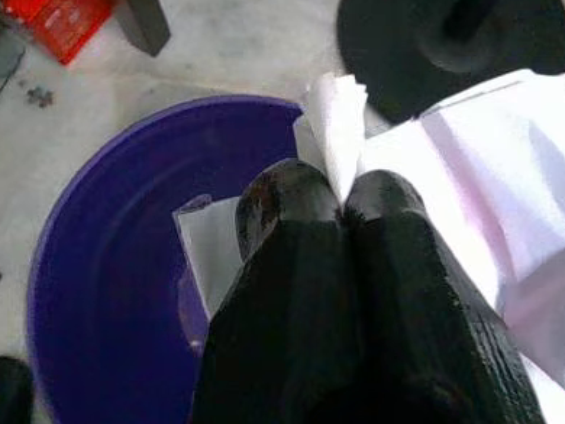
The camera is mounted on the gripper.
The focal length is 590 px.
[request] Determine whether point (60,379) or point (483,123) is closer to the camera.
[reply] point (483,123)
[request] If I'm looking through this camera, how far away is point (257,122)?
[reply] 0.426 m
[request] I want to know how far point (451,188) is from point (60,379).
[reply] 0.337 m
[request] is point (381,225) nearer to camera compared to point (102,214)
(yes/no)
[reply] yes
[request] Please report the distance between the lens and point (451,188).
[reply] 0.119 m
